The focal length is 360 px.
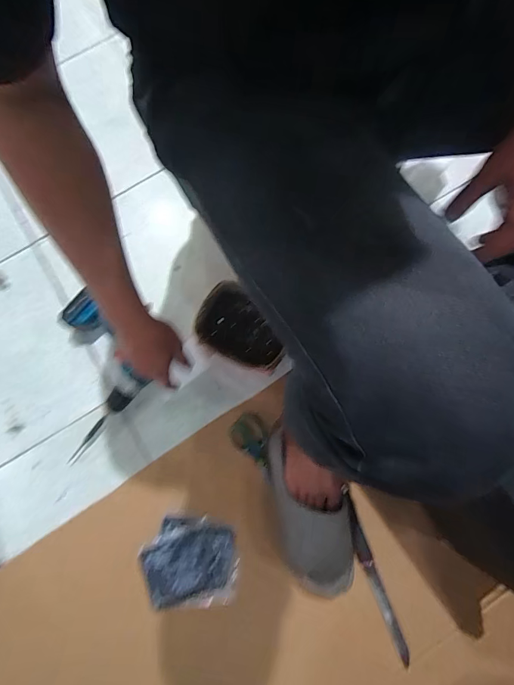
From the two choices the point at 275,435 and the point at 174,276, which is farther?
the point at 174,276

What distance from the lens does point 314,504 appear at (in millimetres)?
592

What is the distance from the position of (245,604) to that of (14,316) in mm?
741

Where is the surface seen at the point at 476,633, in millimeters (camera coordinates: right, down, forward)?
(383, 509, 623)

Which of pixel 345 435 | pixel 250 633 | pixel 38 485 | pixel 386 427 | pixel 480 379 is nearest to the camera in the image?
pixel 480 379

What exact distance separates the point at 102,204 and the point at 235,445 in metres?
0.497

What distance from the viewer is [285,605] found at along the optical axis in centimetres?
62.8

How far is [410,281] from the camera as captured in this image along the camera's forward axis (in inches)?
7.68

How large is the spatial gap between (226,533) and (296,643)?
0.697 ft

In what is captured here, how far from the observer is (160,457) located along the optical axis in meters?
0.704

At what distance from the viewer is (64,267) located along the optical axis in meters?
0.793

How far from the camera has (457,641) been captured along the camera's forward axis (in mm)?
631

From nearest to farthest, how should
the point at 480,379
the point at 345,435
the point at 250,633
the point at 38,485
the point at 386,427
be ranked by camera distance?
the point at 480,379 < the point at 386,427 < the point at 345,435 < the point at 250,633 < the point at 38,485

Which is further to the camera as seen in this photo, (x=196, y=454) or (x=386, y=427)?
(x=196, y=454)

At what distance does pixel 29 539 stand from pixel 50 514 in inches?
2.19

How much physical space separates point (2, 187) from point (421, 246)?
0.983m

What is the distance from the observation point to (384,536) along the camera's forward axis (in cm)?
67.2

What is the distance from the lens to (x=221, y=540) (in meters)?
0.659

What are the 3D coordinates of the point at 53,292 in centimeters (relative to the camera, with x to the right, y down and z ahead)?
(-44.6, -10.9, 78.0)

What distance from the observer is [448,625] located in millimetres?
633

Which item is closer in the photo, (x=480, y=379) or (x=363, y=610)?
(x=480, y=379)

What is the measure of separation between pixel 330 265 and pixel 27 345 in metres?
0.755

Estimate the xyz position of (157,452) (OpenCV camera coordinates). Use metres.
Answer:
(-0.196, 0.218, 0.705)
